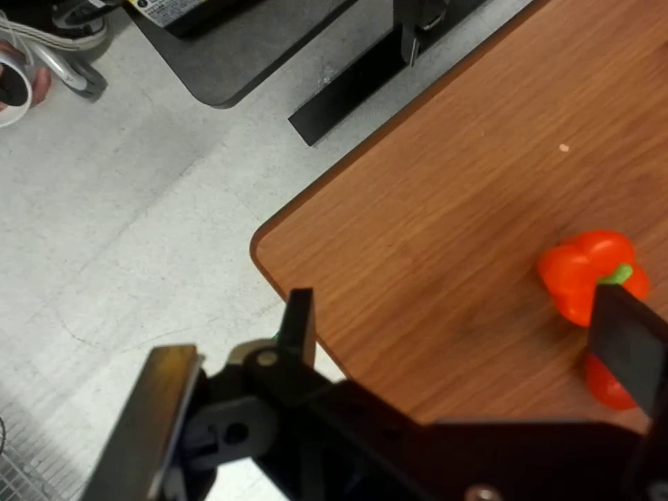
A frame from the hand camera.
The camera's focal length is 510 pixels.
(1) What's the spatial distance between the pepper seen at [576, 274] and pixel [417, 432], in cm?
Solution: 19.2 cm
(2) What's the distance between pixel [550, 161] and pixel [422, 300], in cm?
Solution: 11.2 cm
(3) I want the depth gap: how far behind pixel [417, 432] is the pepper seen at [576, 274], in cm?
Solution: 15.9 cm
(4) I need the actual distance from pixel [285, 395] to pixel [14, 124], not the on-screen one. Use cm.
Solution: 118.4 cm
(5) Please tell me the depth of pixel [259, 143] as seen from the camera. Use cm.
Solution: 103.8 cm
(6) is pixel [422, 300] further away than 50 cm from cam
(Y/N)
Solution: N
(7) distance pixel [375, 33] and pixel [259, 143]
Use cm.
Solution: 31.7 cm
